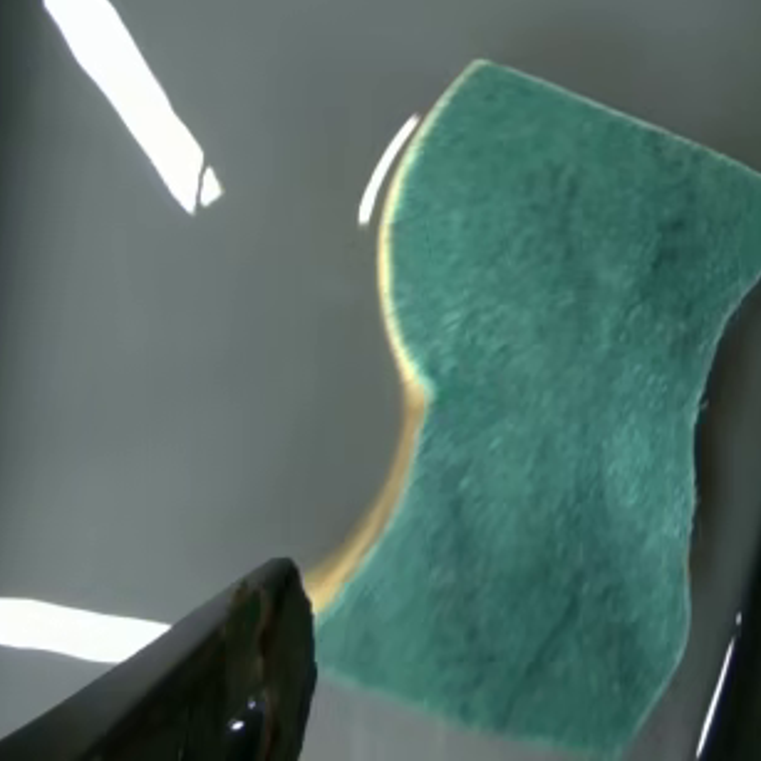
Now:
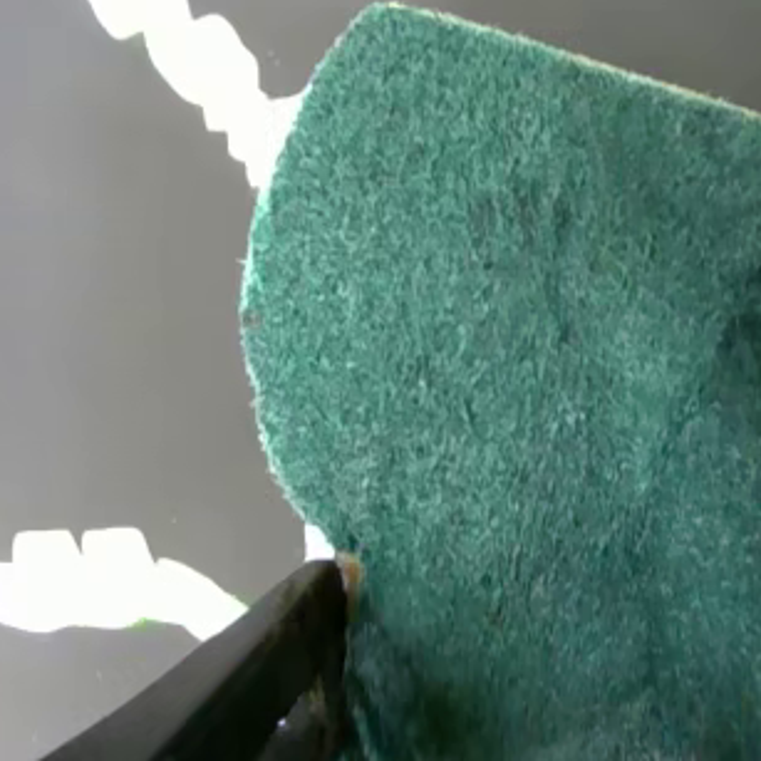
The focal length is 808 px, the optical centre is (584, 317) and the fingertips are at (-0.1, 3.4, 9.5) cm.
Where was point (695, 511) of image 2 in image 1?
[635, 362]
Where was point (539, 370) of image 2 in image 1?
[553, 271]
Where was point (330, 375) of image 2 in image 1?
[440, 263]
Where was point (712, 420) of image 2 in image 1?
[647, 307]
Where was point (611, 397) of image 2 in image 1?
[592, 291]
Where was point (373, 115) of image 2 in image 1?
[477, 121]
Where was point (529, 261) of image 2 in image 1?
[553, 208]
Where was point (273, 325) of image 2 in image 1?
[409, 233]
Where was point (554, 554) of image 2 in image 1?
[555, 379]
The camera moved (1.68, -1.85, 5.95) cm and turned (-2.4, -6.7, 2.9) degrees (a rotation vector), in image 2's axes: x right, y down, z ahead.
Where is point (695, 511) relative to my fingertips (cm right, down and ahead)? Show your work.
Match in image 1: (635, 362)
Lens distortion: small
Without the rotation = (635, 362) rotated by (2.4, 6.7, -2.9) degrees = (732, 323)
Parallax in y = 323 − 511 = -188 px
Pixels from centre = 323 − 317 = 6 px
Depth = (focal length × move down − pixels from centre × move ahead) / parallax = (808 × (-1.85) − 6 × 5.95) / (-188) = (-1494.8 − 35.7) / (-188) = -1530.5 / (-188) = 8.1 cm
Right of the camera = (x − centre x) × depth / focal length = (695 − 584) × 8.1 / 808 = 1.1 cm
Down from the camera = (y − centre y) × depth / focal length = (511 − 317) × 8.1 / 808 = 1.9 cm
Offset = (right, down, depth) − fingertips = (1.1, 1.9, 8.1) − (-0.1, 3.4, 9.5) = (1.2, -1.5, -1.4) cm
Would closing now pinch that exact spot? no
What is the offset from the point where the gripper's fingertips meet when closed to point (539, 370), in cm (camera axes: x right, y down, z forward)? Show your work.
Match in image 1: (553, 271)
Lens distortion: small
Without the rotation = (553, 271) rotated by (2.4, 6.7, -2.9) degrees = (644, 236)
Parallax in y = 236 − 370 = -134 px
Pixels from centre = 236 − 317 = -81 px
Depth = (focal length × move down − pixels from centre × move ahead) / parallax = (808 × (-1.85) − (-81) × 5.95) / (-134) = (-1494.8 − (-481.95)) / (-134) = -1012.85 / (-134) = 7.6 cm
Right of the camera = (x − centre x) × depth / focal length = (539 − 584) × 7.6 / 808 = -0.4 cm
Down from the camera = (y − centre y) × depth / focal length = (370 − 317) × 7.6 / 808 = 0.5 cm
Offset = (right, down, depth) − fingertips = (-0.4, 0.5, 7.6) − (-0.1, 3.4, 9.5) = (-0.3, -2.9, -1.9) cm
Would closing now pinch that exact spot? no
